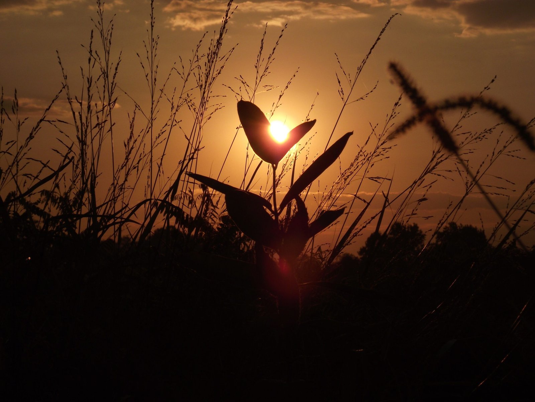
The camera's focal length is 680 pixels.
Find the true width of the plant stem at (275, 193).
Probably around 0.005 metres.
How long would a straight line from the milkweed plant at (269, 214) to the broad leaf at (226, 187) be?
Just about 0.081 metres.
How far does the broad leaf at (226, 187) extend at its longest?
Roughly 0.138 metres at its longest.
